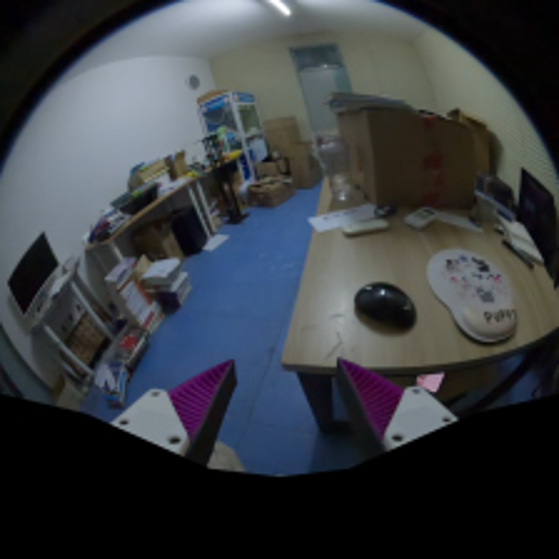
Judging from the image, how far is the light wooden desk located at 350,270 from the large cardboard box located at 413,155 in m?
Answer:
0.423
Judging from the image, how far is point 195,175 from the black mouse located at 385,305 in m?
Answer:
2.422
Judging from the image, how far is point 245,243 from point 183,283 in m?
Answer:
0.790
Judging from the image, how far is point 253,96 from point 263,435 in m?
Answer:
4.616
